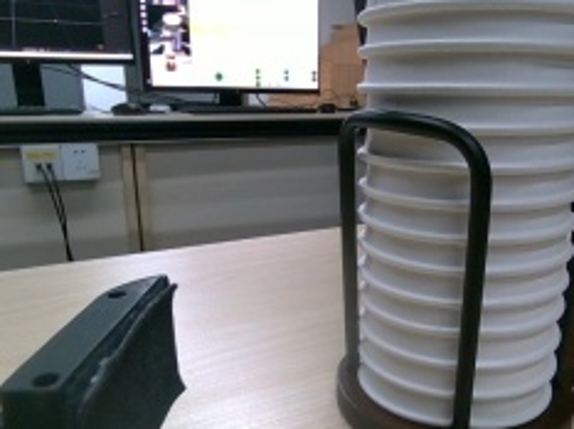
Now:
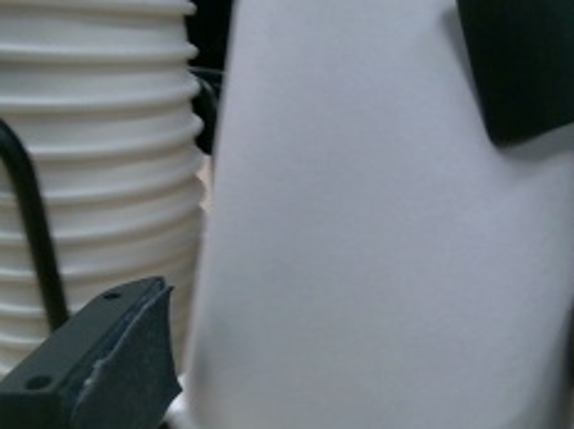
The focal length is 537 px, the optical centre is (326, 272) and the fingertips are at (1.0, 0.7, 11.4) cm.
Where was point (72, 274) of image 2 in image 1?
[492, 272]
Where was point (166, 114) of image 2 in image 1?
[570, 141]
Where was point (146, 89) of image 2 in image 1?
[564, 119]
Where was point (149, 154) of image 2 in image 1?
[554, 174]
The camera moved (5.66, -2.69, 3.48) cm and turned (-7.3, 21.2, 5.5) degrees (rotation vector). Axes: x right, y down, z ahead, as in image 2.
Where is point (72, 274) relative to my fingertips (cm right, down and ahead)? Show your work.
Same point in image 1: (492, 272)
Lens distortion: small
Without the rotation = (492, 272) rotated by (7.3, -21.2, -5.5) degrees = (285, 198)
Parallax in x = 285 - 72 = 213 px
Pixels from centre = 285 - 326 = -41 px
Depth = (focal length × move right - pixels from centre × move ahead) / parallax = (537 × 5.66 - (-41) × 3.48) / 213 = (3039.42 - (-142.68)) / 213 = 3182.1 / 213 = 14.9 cm
Right of the camera = (x - centre x) × depth / focal length = (72 - 326) × 14.9 / 537 = -7.0 cm
Down from the camera = (y - centre y) × depth / focal length = (274 - 272) × 14.9 / 537 = 0.1 cm
Offset = (right, down, depth) - fingertips = (-7.0, 0.1, 14.9) - (1.0, 0.7, 11.4) = (-8.0, -0.6, 3.5) cm
Would the fingertips close on that exact spot? no
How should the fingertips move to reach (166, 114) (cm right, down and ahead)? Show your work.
Same point in image 1: (570, 141)
Lens distortion: small
Without the rotation = (570, 141) rotated by (7.3, -21.2, -5.5) degrees = (346, 67)
Parallax in x = 346 - 166 = 180 px
Pixels from centre = 346 - 326 = 20 px
Depth = (focal length × move right - pixels from centre × move ahead) / parallax = (537 × 5.66 - 20 × 3.48) / 180 = (3039.42 - 69.6) / 180 = 2969.82 / 180 = 16.5 cm
Right of the camera = (x - centre x) × depth / focal length = (166 - 326) × 16.5 / 537 = -4.9 cm
Down from the camera = (y - centre y) × depth / focal length = (114 - 272) × 16.5 / 537 = -4.9 cm
Offset = (right, down, depth) - fingertips = (-4.9, -4.9, 16.5) - (1.0, 0.7, 11.4) = (-5.9, -5.6, 5.1) cm
Would the fingertips close on that exact spot? no
